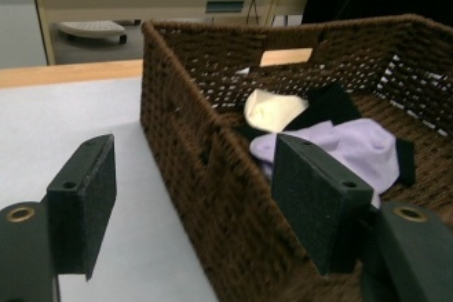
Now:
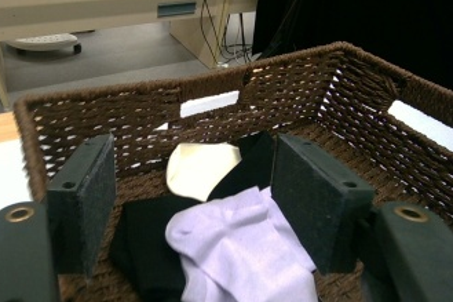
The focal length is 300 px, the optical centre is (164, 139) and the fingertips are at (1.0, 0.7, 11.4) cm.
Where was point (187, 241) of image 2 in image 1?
[269, 153]
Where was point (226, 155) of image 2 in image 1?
[295, 104]
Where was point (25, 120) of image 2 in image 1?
[157, 36]
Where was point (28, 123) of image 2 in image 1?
[159, 37]
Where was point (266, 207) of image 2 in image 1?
[338, 137]
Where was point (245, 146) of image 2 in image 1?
[315, 95]
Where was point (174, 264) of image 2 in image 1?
[258, 168]
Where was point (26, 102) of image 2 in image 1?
[153, 24]
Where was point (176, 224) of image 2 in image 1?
[260, 142]
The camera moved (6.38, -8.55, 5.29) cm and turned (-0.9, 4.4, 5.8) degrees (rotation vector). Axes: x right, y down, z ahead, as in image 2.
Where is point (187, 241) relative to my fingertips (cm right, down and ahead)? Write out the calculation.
In image 1: (269, 153)
Lens distortion: small
With the camera's turn undone = (269, 153) rotated by (0.9, -4.4, -5.8) degrees = (244, 139)
Shift in y = 139 − 241 = -102 px
Pixels from centre = 139 − 139 = 0 px
Depth = (focal length × move down − pixels from centre × move ahead) / shift = (300 × (-8.55) − 0 × 5.29) / (-102) = (-2565 − 0) / (-102) = -2565 / (-102) = 25.1 cm
Right of the camera = (x − centre x) × depth / focal length = (187 − 164) × 25.1 / 300 = 1.9 cm
Down from the camera = (y − centre y) × depth / focal length = (241 − 139) × 25.1 / 300 = 8.5 cm
Offset = (right, down, depth) − fingertips = (1.9, 8.5, 25.1) − (1.0, 0.7, 11.4) = (0.9, 7.8, 13.7) cm
If I closed now, would that point be between the fingertips? no
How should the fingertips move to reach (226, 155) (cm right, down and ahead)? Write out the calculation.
In image 1: (295, 104)
Lens distortion: small
With the camera's turn undone = (295, 104) rotated by (0.9, -4.4, -5.8) degrees = (264, 89)
Shift in y = 89 − 155 = -66 px
Pixels from centre = 89 − 139 = -50 px
Depth = (focal length × move down − pixels from centre × move ahead) / shift = (300 × (-8.55) − (-50) × 5.29) / (-66) = (-2565 − (-264.5)) / (-66) = -2300.5 / (-66) = 34.9 cm
Right of the camera = (x − centre x) × depth / focal length = (226 − 164) × 34.9 / 300 = 7.2 cm
Down from the camera = (y − centre y) × depth / focal length = (155 − 139) × 34.9 / 300 = 1.9 cm
Offset = (right, down, depth) − fingertips = (7.2, 1.9, 34.9) − (1.0, 0.7, 11.4) = (6.2, 1.2, 23.5) cm
If I closed now, would that point be between the fingertips? no
